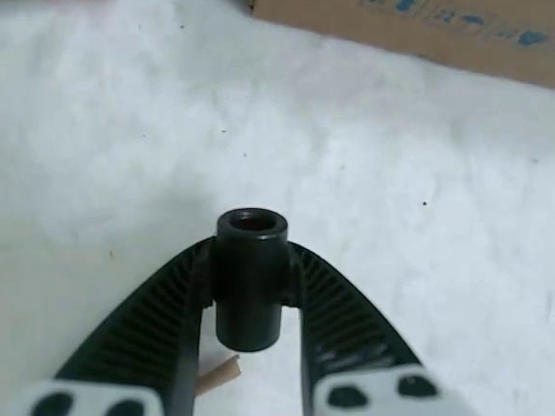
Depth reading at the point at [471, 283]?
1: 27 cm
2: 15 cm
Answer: 2
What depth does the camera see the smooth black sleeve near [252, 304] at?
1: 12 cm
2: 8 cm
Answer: 1
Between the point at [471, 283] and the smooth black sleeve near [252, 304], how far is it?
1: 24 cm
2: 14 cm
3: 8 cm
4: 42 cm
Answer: 3
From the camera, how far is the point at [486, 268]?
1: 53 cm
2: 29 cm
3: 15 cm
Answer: 3
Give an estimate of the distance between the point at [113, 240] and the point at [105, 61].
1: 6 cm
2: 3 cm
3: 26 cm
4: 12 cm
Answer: 1
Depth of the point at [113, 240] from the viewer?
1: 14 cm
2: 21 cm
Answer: 1
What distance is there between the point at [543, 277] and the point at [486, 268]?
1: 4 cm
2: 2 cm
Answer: 2
